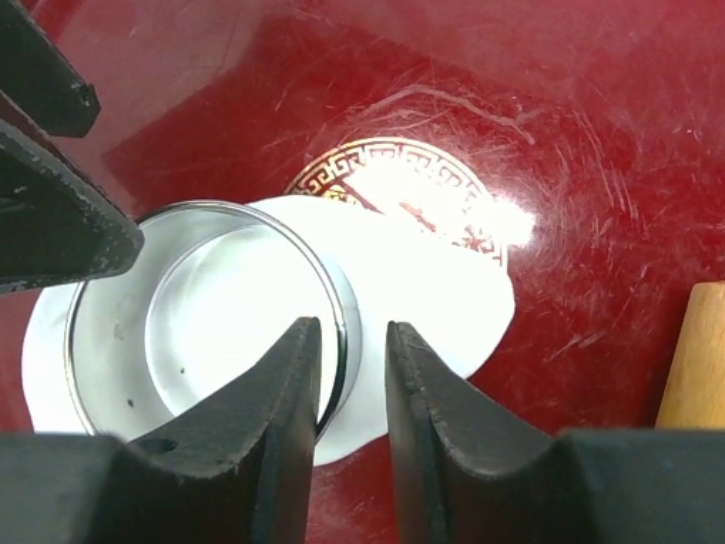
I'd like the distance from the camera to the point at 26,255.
Around 12.3 centimetres

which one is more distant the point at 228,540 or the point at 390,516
The point at 390,516

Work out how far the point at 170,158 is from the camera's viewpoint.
Around 19.4 centimetres

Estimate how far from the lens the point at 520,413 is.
Around 17.7 centimetres

